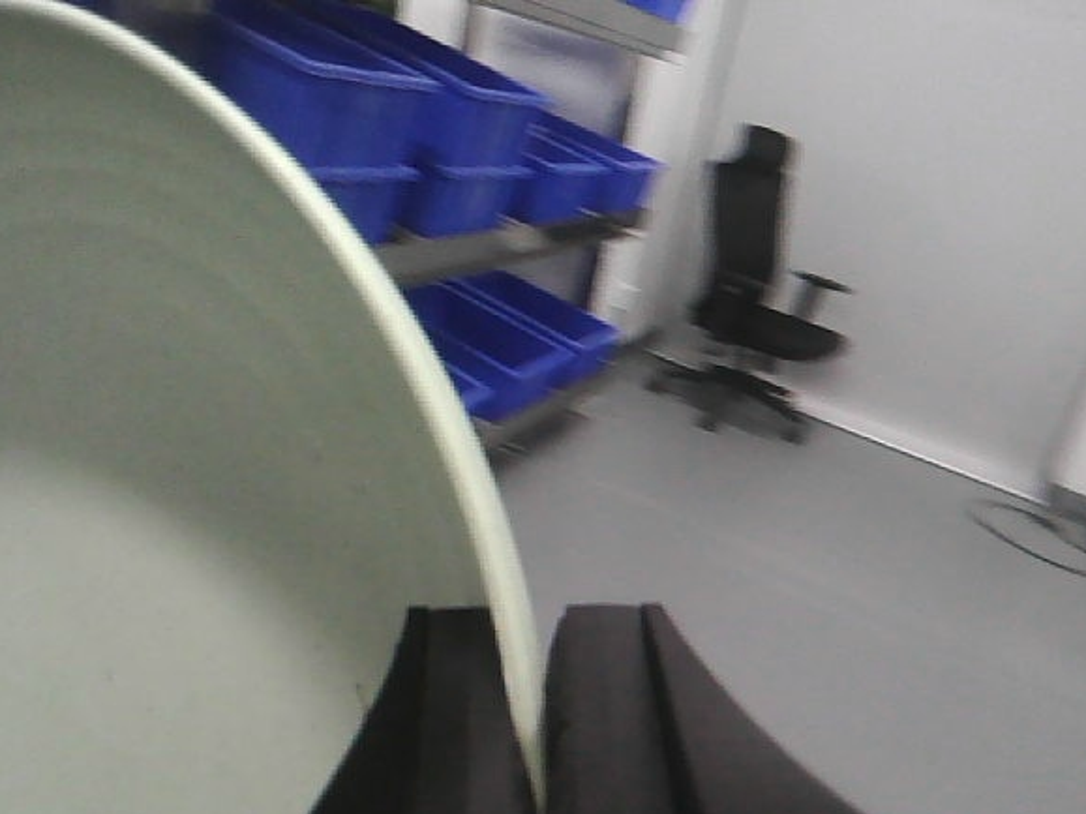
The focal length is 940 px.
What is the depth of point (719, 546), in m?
2.406
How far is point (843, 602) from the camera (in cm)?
226.1
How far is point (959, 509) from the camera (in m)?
2.870
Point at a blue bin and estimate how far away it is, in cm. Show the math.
Pixel: (342, 104)
Edge pixels: (213, 48), (411, 141)
Size in pixels = sqrt((411 - 213)^2 + (141 - 48)^2) = 219 px
Real size ≈ 33.3 cm
Depth = focal length * real size / size in pixels = 940 * 33.3 / 219 = 142.9 cm
